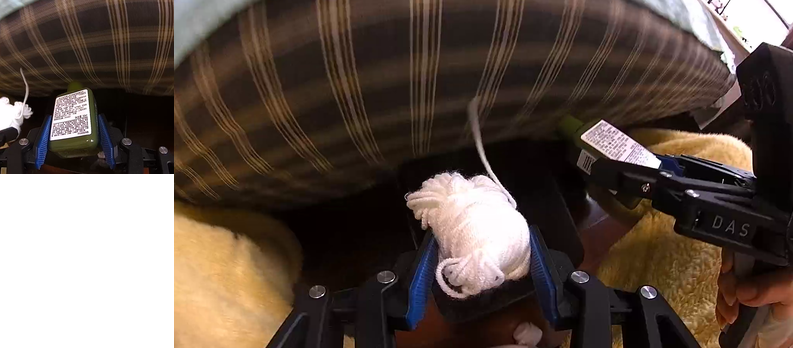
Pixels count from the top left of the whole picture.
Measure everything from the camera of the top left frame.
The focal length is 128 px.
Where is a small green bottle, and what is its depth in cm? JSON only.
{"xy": [74, 122], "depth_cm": 10.0}
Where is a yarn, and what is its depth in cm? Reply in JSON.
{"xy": [5, 116], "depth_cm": 14.7}
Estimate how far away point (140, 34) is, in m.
0.088
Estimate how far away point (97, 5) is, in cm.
8.1
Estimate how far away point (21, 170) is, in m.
0.052
